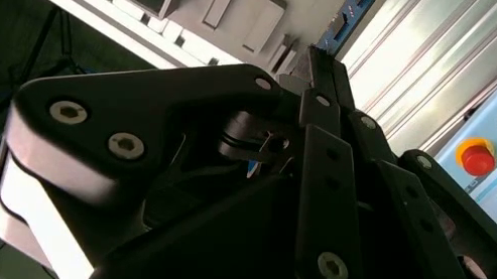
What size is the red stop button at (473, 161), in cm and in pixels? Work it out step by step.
True span ≈ 2.9 cm
Edge pixels: (462, 165), (493, 156)
Span in the image = √((493 − 462)² + (165 − 156)²) = 32 px
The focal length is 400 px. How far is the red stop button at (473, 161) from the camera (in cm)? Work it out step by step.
Depth = focal length × true span ÷ span in the image = 400 × 2.9 ÷ 32 = 36.2 cm
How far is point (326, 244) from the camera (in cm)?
7.0
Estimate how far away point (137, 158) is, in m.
0.071
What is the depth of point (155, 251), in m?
0.060
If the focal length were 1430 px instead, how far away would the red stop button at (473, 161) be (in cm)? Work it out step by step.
Depth = focal length × true span ÷ span in the image = 1430 × 2.9 ÷ 32 = 129.6 cm
